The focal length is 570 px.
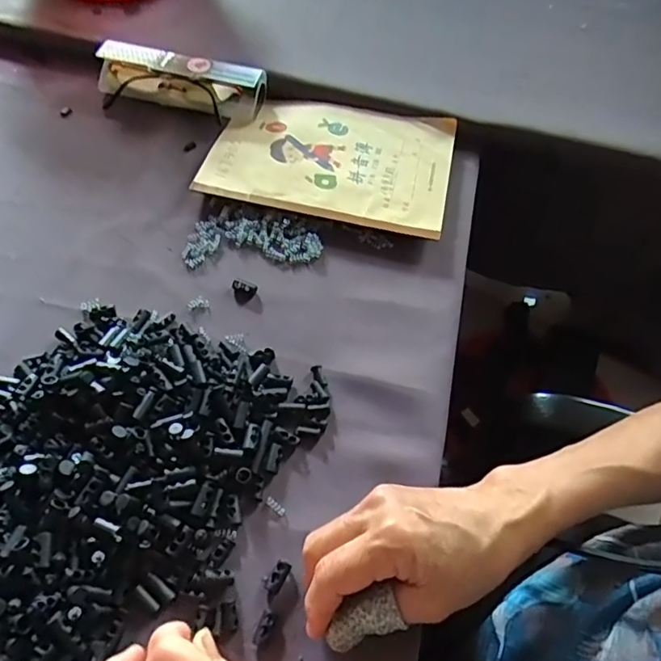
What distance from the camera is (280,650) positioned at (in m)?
0.311

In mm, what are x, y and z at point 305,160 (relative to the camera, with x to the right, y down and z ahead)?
(-22, -149, 496)

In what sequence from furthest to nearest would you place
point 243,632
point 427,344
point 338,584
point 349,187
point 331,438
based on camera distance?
point 349,187, point 427,344, point 331,438, point 243,632, point 338,584

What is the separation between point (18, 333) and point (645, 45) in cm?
73.2

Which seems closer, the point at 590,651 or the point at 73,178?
the point at 590,651

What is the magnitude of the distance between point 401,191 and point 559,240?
0.251 meters

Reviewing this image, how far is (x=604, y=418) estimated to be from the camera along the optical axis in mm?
430

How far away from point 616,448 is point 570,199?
0.327 metres

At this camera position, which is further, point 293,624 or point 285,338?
point 285,338

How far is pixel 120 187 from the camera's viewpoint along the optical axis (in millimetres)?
487

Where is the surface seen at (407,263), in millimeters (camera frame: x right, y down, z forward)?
(63, -55, 461)

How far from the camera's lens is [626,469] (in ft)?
1.028

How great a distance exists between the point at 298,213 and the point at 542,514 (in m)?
0.290

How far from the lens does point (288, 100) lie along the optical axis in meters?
0.547

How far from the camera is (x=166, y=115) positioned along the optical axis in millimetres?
534

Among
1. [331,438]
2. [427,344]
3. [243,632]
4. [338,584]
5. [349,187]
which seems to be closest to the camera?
[338,584]

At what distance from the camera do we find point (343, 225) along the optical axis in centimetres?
46.5

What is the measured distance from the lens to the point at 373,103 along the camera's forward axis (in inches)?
21.12

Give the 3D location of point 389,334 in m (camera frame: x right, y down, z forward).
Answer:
(0.044, 0.003, 0.422)

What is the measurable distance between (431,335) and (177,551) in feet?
0.749

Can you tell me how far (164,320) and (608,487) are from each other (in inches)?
12.12

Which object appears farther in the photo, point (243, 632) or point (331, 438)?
point (331, 438)

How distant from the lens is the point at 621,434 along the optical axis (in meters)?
0.335
